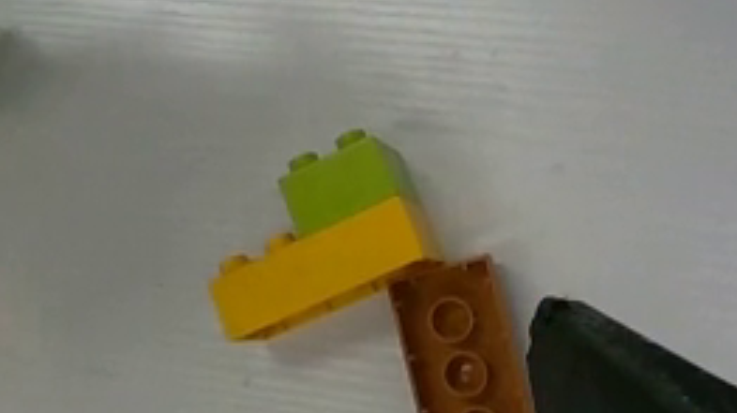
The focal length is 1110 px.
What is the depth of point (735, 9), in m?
0.313
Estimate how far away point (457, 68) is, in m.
0.340
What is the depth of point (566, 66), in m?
0.328
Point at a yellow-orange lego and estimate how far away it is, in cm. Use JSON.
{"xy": [308, 276], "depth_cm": 31.6}
